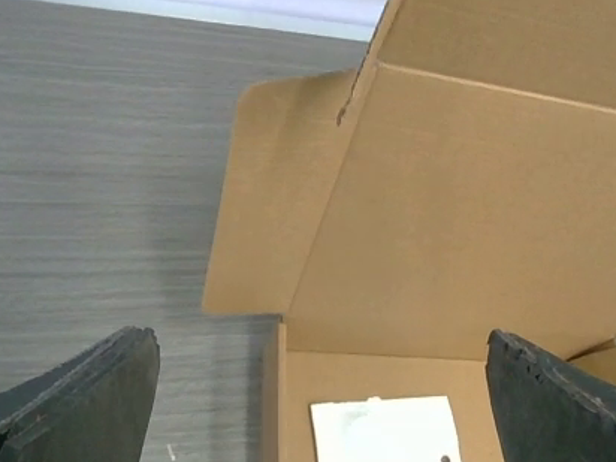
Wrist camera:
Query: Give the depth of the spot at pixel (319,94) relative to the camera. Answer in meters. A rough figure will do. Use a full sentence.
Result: Looking through the camera, the spot at pixel (319,94) is about 0.25 m away.
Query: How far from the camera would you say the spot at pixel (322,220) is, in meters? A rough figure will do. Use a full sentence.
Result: The estimated depth of the spot at pixel (322,220) from the camera is 0.31 m.
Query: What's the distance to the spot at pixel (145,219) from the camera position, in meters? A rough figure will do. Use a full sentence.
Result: Looking through the camera, the spot at pixel (145,219) is about 0.44 m away.
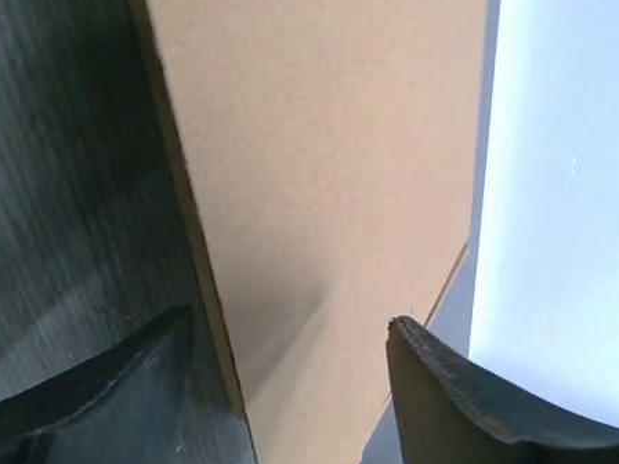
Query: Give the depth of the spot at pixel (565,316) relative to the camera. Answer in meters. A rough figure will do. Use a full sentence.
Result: Looking through the camera, the spot at pixel (565,316) is about 0.79 m away.
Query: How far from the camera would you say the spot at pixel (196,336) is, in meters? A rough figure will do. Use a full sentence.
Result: The estimated depth of the spot at pixel (196,336) from the camera is 0.21 m.
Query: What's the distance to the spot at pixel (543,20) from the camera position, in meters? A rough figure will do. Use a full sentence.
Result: Looking through the camera, the spot at pixel (543,20) is about 0.63 m away.
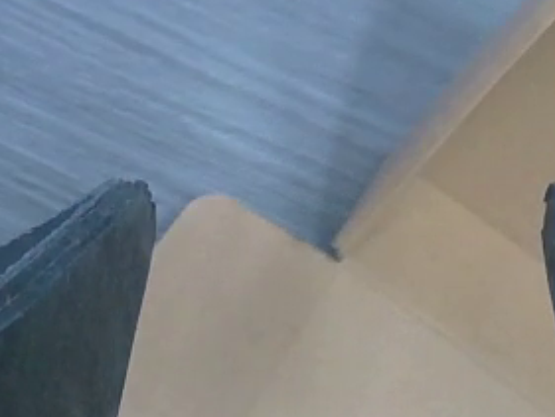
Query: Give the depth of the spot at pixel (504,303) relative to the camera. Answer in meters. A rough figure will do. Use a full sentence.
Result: Looking through the camera, the spot at pixel (504,303) is about 0.31 m away.
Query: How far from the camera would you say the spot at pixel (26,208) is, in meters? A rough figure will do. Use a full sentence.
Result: The estimated depth of the spot at pixel (26,208) from the camera is 0.28 m.
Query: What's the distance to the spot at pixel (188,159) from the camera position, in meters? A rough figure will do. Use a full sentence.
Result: Looking through the camera, the spot at pixel (188,159) is about 0.30 m away.
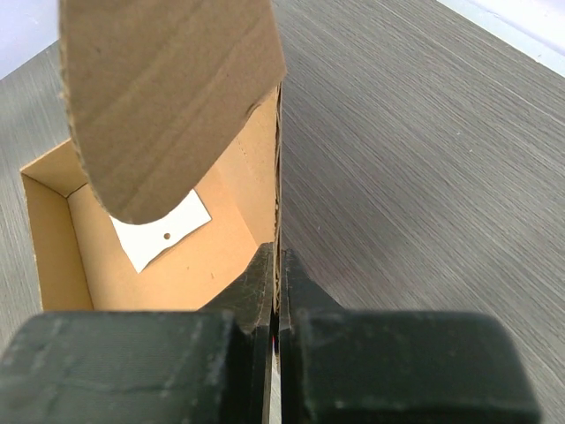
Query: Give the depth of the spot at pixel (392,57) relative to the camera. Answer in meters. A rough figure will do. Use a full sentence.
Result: Looking through the camera, the spot at pixel (392,57) is about 0.37 m away.
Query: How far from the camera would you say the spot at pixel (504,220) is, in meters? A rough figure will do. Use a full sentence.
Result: The estimated depth of the spot at pixel (504,220) from the camera is 0.28 m.
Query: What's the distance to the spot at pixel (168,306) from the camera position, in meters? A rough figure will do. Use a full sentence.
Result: Looking through the camera, the spot at pixel (168,306) is about 0.33 m away.
